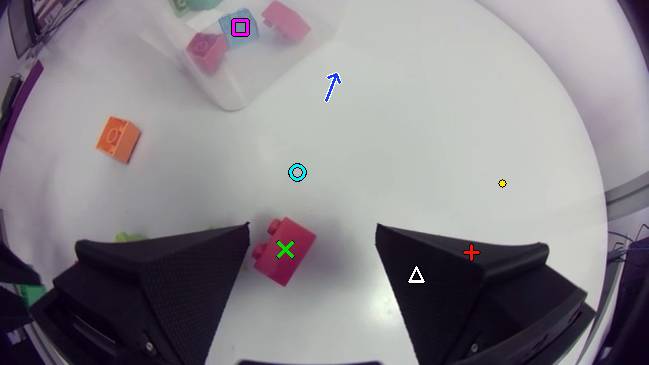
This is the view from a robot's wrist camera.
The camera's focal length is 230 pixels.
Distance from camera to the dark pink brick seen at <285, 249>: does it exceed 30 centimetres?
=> No.
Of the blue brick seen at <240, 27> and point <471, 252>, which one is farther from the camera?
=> blue brick seen at <240, 27>
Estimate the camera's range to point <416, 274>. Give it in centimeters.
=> 6.9
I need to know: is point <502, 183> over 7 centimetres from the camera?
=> Yes.
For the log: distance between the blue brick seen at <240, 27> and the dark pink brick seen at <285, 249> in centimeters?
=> 19.1
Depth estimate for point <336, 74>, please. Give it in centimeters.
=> 18.1
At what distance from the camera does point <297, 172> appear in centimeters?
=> 15.4
